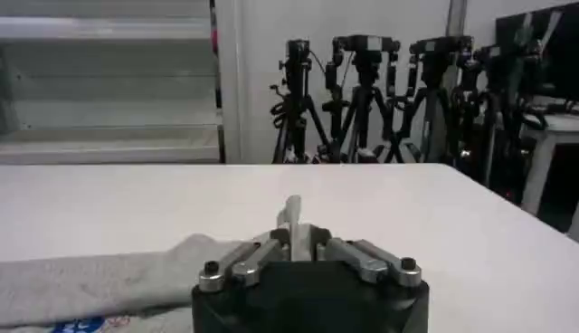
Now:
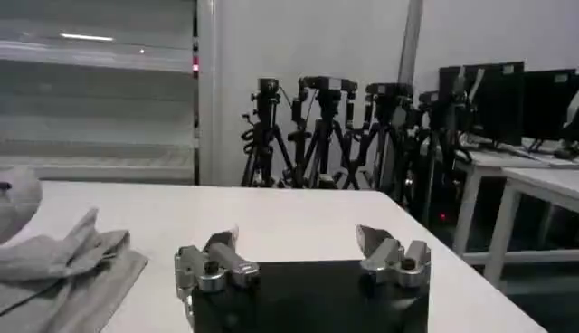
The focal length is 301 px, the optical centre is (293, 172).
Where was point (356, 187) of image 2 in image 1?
[401, 162]
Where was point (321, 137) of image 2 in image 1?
[360, 106]
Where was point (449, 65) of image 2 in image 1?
[508, 15]
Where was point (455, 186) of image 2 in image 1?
[523, 157]
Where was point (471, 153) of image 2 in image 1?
[544, 116]
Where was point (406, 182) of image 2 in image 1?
[462, 153]
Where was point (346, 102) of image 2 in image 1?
[387, 65]
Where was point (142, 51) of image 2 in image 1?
[158, 22]
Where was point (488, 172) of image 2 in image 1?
[563, 138]
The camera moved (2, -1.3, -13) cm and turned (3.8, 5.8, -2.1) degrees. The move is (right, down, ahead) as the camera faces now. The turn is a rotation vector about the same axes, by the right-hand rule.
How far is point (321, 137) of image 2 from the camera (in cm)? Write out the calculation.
Same point in image 1: (360, 106)
Lens distortion: small
Without the rotation = (360, 106) rotated by (-3.8, -5.8, 2.1) degrees = (330, 129)
Disparity in x = 330 − 321 = 9 px, too small to triangulate
Depth ≈ 126.6 cm
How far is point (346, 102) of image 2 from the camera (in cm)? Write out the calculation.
Same point in image 1: (387, 65)
Lens distortion: small
Without the rotation = (387, 65) rotated by (-3.8, -5.8, 2.1) degrees = (356, 92)
Disparity in x = 356 − 346 = 10 px
Pixels from centre = 356 − 293 = 63 px
Depth = (focal length × move right − pixels from centre × move ahead) ÷ disparity = (301 × 2 − 63 × (-13)) ÷ 10 = (602 − (-819)) ÷ 10 = 1421 ÷ 10 = 142.1 cm
